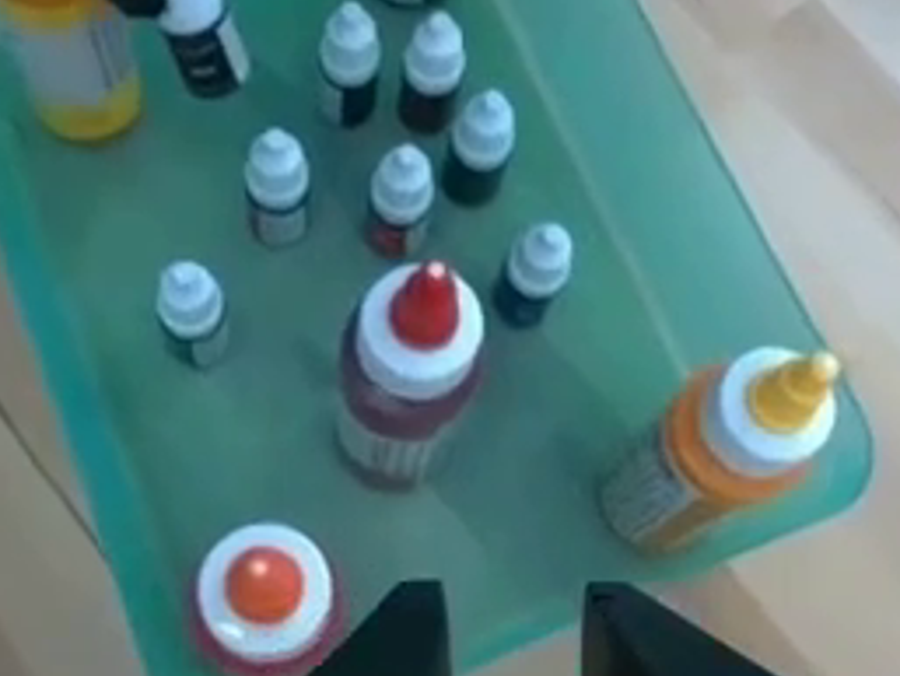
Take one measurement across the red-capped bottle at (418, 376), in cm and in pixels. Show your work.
True span ≈ 3.2 cm
Edges: (340, 373), (476, 379)
Span in the image = √((476 - 340)² + (379 - 373)²) = 136 px
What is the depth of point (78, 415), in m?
0.33
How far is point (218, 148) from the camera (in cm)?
36.1
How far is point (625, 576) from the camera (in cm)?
33.8
